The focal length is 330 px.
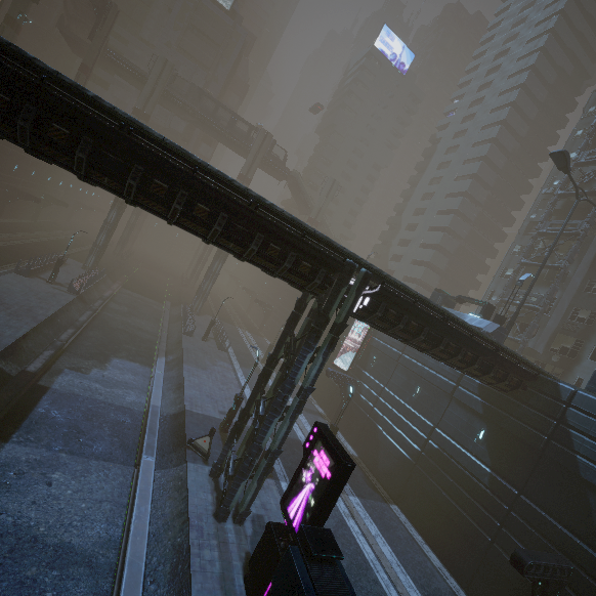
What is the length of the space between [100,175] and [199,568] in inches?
517

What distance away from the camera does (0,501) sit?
1143cm

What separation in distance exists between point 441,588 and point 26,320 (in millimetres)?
29011

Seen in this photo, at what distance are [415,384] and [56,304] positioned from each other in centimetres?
2913

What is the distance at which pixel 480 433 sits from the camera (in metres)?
19.1

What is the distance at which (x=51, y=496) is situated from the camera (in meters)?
12.4

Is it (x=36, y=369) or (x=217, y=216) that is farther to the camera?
(x=36, y=369)

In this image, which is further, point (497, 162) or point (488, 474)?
point (497, 162)

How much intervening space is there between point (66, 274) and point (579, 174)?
56629 millimetres

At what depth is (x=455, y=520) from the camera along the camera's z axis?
59.7 ft

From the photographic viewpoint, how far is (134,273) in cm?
5844

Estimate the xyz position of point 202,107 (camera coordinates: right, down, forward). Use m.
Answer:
(-14.83, -29.68, 52.03)

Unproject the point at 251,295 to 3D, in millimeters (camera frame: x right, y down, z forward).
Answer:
(-9553, -435, 68202)

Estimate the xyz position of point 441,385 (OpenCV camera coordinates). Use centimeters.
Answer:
(1011, 616, 2260)

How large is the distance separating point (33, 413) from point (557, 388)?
26.3 meters

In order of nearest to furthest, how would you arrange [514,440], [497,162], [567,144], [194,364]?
1. [514,440]
2. [194,364]
3. [567,144]
4. [497,162]

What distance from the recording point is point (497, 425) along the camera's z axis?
1863 cm

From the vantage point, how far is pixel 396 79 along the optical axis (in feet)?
246

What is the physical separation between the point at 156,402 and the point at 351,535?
13.5 meters

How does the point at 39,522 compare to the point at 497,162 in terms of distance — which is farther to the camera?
the point at 497,162

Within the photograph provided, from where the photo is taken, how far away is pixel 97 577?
34.6 feet

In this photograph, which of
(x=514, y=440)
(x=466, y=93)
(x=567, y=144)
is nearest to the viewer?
(x=514, y=440)

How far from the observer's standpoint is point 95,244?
40344mm
